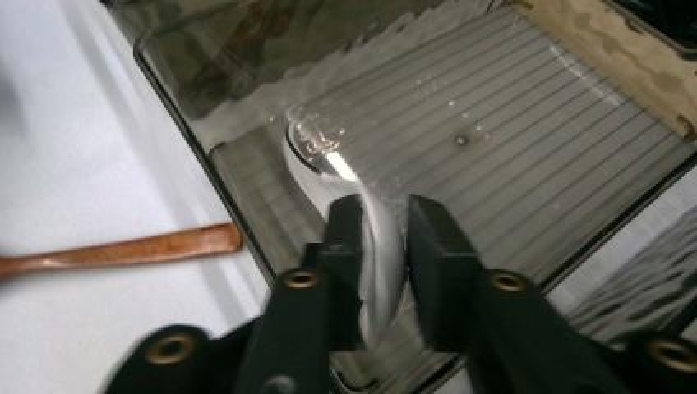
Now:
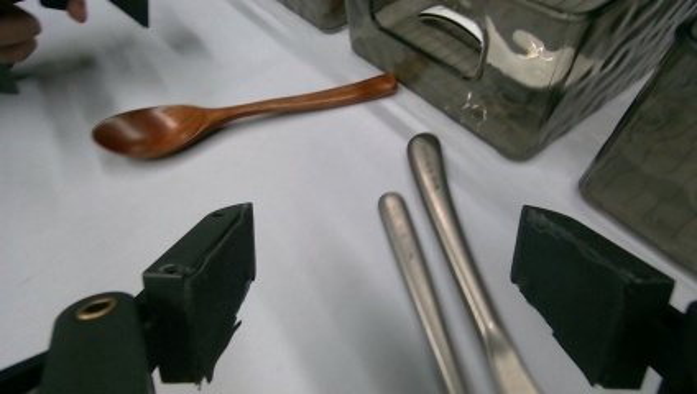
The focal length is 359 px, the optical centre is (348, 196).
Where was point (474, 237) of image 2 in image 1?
out of view
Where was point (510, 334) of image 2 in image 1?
out of view
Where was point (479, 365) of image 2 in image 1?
out of view
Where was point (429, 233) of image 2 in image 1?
out of view
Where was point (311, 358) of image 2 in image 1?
out of view
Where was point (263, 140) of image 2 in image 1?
[60, 306]
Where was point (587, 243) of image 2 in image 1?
on the gripper
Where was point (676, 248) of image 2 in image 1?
out of view
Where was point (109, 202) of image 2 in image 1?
out of view
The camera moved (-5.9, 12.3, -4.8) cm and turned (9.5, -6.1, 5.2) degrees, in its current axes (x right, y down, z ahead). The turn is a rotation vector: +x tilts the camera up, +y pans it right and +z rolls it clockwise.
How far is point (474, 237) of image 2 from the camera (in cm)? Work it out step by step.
In image 1: out of view, so can't triangulate
Depth ≈ 15.9 cm
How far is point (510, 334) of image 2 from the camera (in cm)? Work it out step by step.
In image 1: out of view, so can't triangulate
Depth ≈ 13.4 cm
